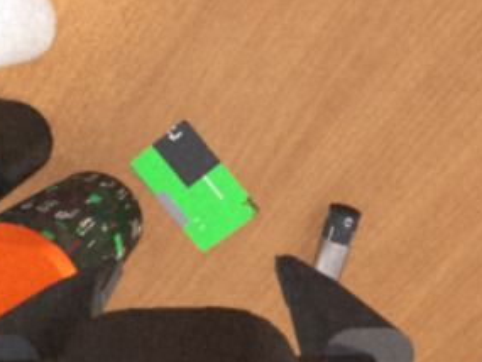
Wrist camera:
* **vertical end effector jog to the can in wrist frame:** Up 0.2 centimeters.
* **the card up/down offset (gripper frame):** Up 0.4 centimeters.
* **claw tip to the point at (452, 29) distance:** 21.6 centimeters.
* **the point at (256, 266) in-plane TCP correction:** Right 3.6 centimeters and down 5.8 centimeters.
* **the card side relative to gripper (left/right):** Left.
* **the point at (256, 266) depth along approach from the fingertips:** 11.5 centimeters.
